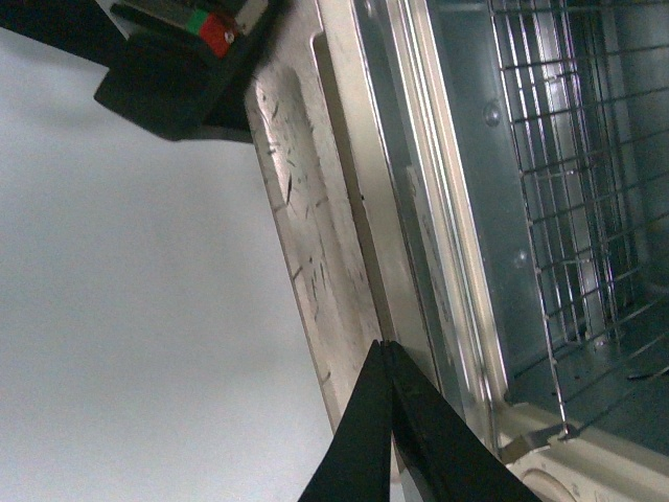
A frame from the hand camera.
1. In the actual world, pixel (78,413) is how far from pixel (223,417)? Answer in a sentence.
That's roughly 7.4 cm.
2. Depth order question: does pixel (325,363) come after pixel (331,92) going away from the camera?
yes
3. Give the depth of pixel (411,348) relative to the camera. Tell me briefly.
10.0 cm.
4. Estimate, in the real 3D scene, the distance from pixel (118,160) to pixel (325,363). Tell me briefly.
Straight line: 17.3 cm.
5. Please report the distance between the lens and pixel (78,413). Tell me briefly.
Roughly 21.3 cm.
